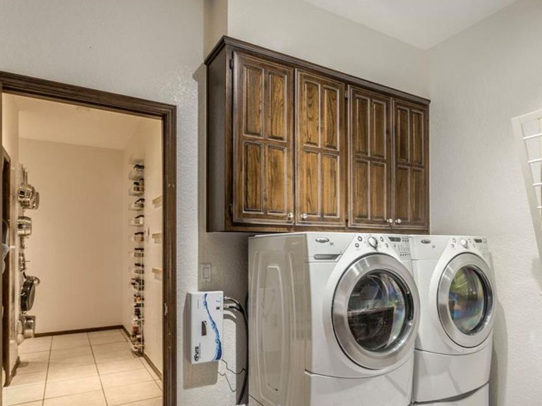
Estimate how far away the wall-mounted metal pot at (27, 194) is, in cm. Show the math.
Edges: (27, 183), (27, 209)
Real size ≈ 29.5 cm
Size in the image = 209 − 183 = 26 px
Focal length ≈ 380 px
Depth = focal length × real size ÷ size in the image = 380 × 29.5 ÷ 26 = 431.2 cm
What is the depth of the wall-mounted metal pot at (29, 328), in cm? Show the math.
Edges: (29, 314), (28, 338)
Real size ≈ 28.2 cm
Size in the image = √((29 − 28)² + (338 − 314)²) = 24 px
Depth = focal length × real size ÷ size in the image = 380 × 28.2 ÷ 24 = 446.5 cm
